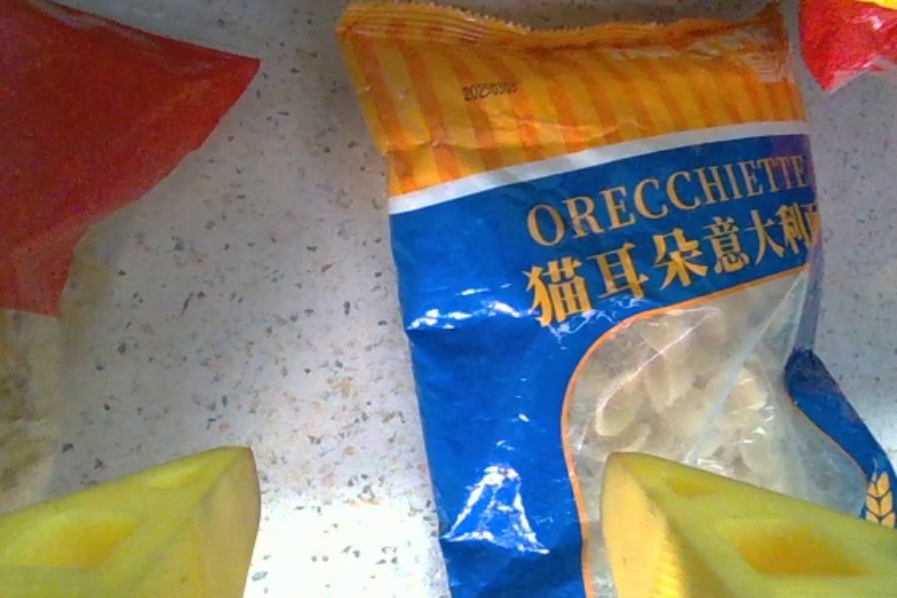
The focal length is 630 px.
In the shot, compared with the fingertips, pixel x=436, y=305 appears higher.
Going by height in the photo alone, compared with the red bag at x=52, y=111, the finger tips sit lower.
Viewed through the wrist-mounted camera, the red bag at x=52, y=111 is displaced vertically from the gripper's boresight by 4.0 cm up.
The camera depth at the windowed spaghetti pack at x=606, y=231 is 17.3 cm.
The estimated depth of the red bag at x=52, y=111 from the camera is 13.5 cm.
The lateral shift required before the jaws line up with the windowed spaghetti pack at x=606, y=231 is 4.9 cm to the right.
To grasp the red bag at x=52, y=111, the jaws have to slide left.
